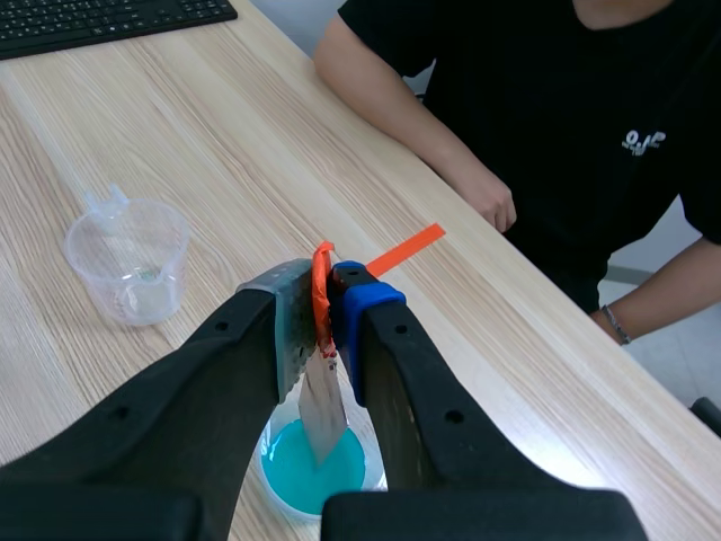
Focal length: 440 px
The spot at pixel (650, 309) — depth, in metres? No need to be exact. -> 0.61
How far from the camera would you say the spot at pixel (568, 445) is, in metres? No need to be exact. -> 0.44
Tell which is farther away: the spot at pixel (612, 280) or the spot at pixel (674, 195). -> spot at pixel (612, 280)
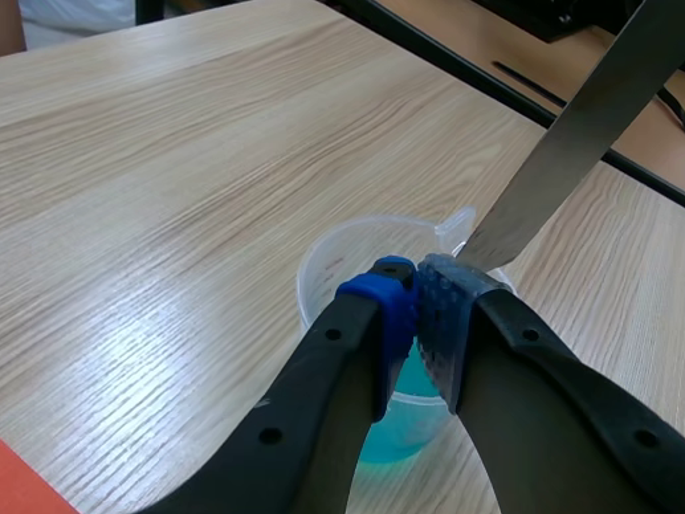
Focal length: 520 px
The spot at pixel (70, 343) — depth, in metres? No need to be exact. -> 0.26
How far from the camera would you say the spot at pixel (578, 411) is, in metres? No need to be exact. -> 0.07
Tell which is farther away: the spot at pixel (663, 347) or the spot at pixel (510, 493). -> spot at pixel (663, 347)
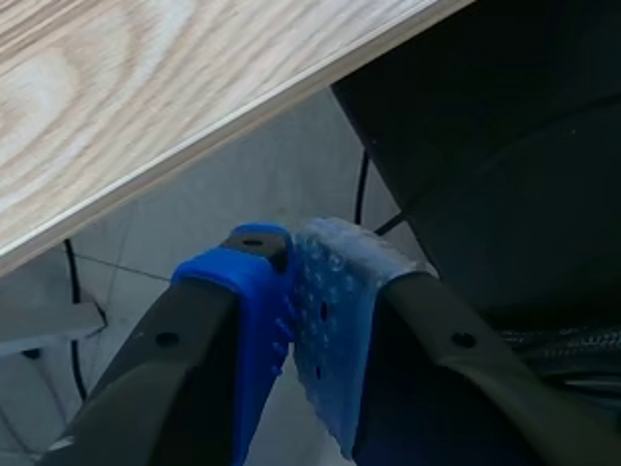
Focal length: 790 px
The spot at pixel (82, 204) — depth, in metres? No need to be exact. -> 0.17
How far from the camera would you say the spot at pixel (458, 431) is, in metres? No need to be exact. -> 0.08
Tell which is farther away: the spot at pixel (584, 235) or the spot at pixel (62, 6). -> spot at pixel (584, 235)
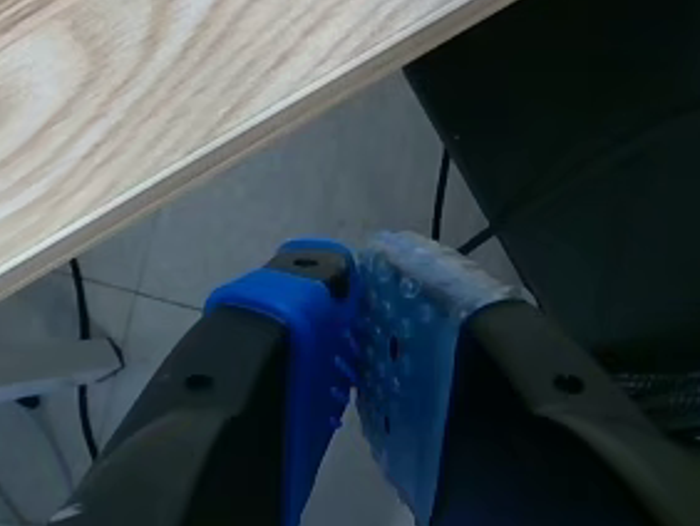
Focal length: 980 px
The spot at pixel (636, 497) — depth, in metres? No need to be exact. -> 0.07
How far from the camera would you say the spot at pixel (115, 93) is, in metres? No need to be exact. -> 0.17
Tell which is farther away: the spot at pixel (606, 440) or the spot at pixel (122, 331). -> spot at pixel (122, 331)
